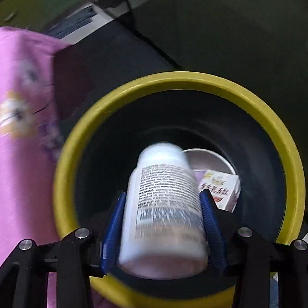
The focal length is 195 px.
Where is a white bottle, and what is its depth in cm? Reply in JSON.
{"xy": [164, 209], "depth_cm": 9.2}
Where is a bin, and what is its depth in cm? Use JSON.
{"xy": [61, 193], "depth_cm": 16.8}
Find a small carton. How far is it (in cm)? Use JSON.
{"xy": [220, 191], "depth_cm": 25.2}
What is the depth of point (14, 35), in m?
0.20
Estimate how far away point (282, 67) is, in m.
0.35
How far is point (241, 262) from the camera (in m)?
0.06
